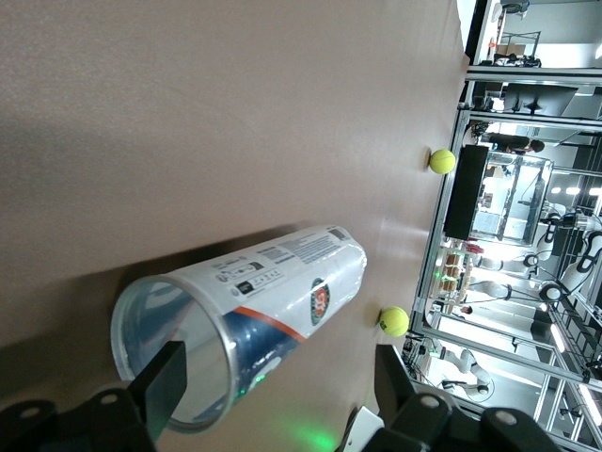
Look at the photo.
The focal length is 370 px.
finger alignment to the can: Left: 0.020 m, then up: 0.023 m.
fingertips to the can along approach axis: 0.014 m.
